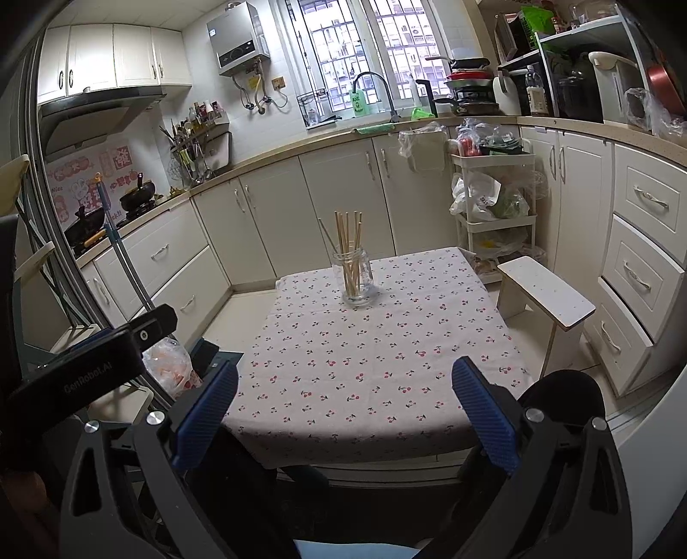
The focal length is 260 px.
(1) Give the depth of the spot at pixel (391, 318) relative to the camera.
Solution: It's roughly 52.2 centimetres from the lens.
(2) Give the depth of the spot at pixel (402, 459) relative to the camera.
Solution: It's roughly 33.2 centimetres from the lens.
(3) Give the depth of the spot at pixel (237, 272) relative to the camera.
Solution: It's roughly 165.9 centimetres from the lens.
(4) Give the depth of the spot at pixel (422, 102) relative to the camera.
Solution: It's roughly 139.1 centimetres from the lens.
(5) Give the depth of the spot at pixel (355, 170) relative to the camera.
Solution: It's roughly 118.8 centimetres from the lens.
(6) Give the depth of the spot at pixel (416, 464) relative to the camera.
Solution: It's roughly 60.8 centimetres from the lens.
